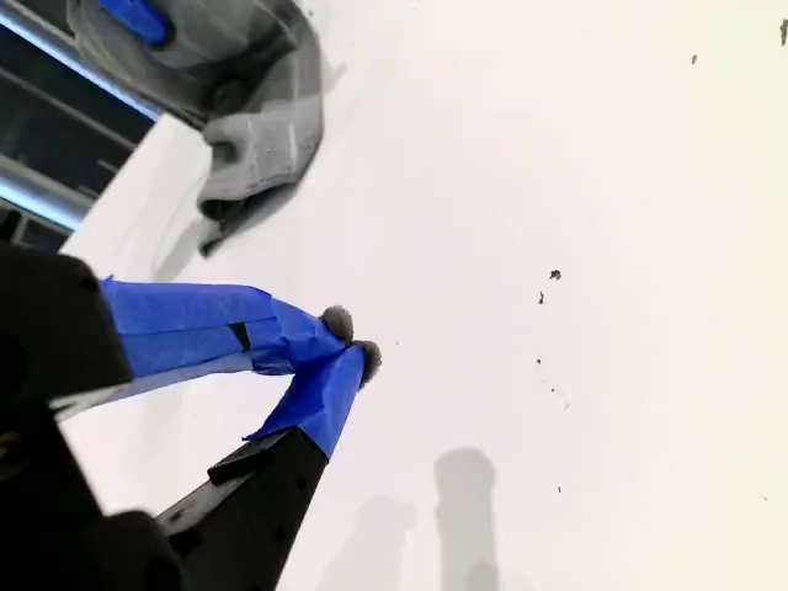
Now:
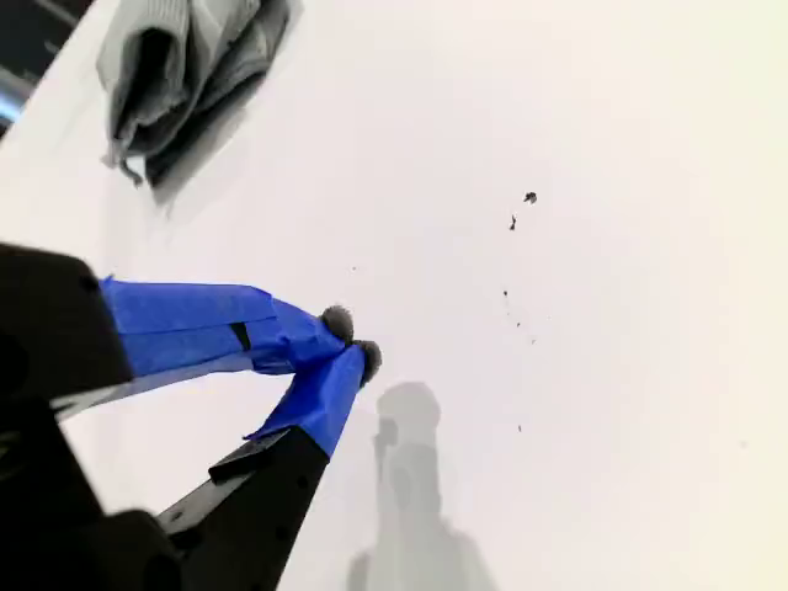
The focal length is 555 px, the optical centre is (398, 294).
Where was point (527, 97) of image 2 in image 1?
[544, 193]
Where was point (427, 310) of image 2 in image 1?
[469, 380]
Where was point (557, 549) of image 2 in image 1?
out of view
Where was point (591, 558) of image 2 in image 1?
out of view
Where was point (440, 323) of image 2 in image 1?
[482, 390]
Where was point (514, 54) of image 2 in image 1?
[529, 158]
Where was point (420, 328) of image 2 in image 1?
[464, 396]
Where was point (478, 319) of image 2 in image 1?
[517, 385]
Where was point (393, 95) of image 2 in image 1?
[424, 195]
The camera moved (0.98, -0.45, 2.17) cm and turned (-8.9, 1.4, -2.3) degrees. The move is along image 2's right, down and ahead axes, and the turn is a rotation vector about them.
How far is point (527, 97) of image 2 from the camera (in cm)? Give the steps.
In image 1: (544, 193)
Lens distortion: small
Corrected for the turn = (544, 193) rotated by (8.9, -1.4, 2.3) degrees = (541, 108)
Parallax in x = 541 − 527 = 14 px
Pixels from centre = 541 − 398 = 143 px
Depth = (focal length × move right − pixels from centre × move ahead) ÷ parallax = (555 × 0.98 − 143 × 2.17) ÷ 14 = (543.9 − 310.31) ÷ 14 = 233.59 ÷ 14 = 16.7 cm
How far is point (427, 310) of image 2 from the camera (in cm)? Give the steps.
In image 1: (469, 380)
Lens distortion: small
Corrected for the turn = (469, 380) rotated by (8.9, -1.4, 2.3) degrees = (453, 295)
Parallax in x = 453 − 427 = 26 px
Pixels from centre = 453 − 398 = 55 px
Depth = (focal length × move right − pixels from centre × move ahead) ÷ parallax = (555 × 0.98 − 55 × 2.17) ÷ 26 = (543.9 − 119.35) ÷ 26 = 424.55 ÷ 26 = 16.3 cm
